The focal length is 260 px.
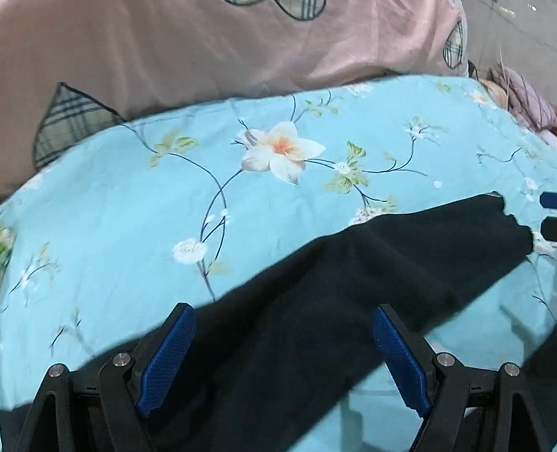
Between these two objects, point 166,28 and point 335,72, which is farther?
point 335,72

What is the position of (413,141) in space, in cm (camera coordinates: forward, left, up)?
(32.2, -19.3, 12.3)

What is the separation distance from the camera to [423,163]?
0.966 ft

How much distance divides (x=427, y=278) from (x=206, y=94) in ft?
1.238

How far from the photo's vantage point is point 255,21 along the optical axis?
0.305 metres

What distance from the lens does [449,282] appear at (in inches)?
7.19

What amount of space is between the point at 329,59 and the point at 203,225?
1.228 ft

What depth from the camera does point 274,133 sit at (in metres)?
0.337

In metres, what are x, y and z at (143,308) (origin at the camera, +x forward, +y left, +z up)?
(0.198, 0.120, -0.072)

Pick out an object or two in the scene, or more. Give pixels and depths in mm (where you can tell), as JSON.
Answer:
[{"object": "light blue floral bedsheet", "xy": [142, 215], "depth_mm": 261}, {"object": "cuff", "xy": [506, 223]}]

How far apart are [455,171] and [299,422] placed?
1.112 ft

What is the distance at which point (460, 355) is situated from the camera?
15.7 cm

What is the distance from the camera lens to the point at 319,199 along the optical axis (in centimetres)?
27.7

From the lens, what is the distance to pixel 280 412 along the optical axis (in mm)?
141

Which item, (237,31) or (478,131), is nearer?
(237,31)

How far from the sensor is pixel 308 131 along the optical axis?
0.343 metres

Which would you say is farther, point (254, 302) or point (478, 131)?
point (478, 131)

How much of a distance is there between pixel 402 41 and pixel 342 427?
65.5cm
